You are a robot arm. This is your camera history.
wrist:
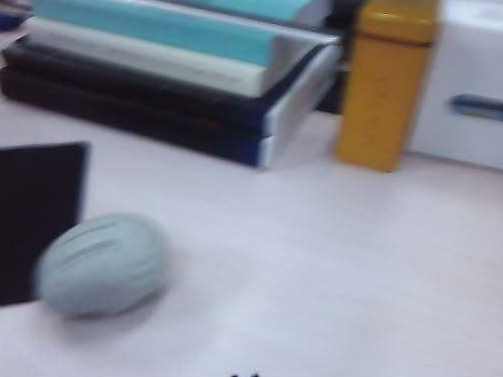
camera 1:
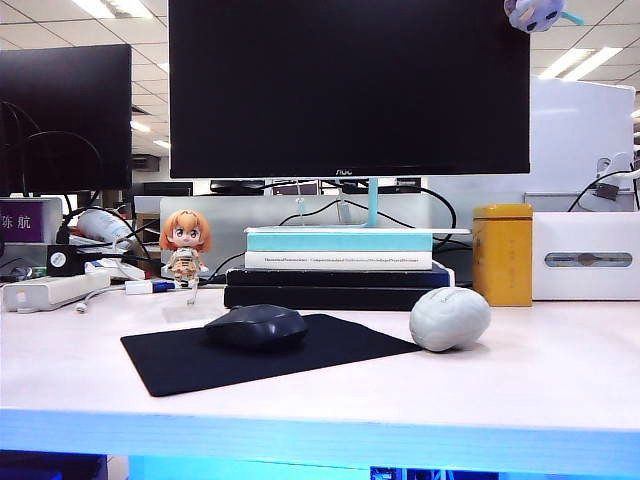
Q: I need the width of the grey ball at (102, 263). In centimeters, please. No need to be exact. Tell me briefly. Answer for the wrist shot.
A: 7 cm, roughly.
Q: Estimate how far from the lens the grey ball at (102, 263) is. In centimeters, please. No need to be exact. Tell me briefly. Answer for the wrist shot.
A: Close to 25 cm.
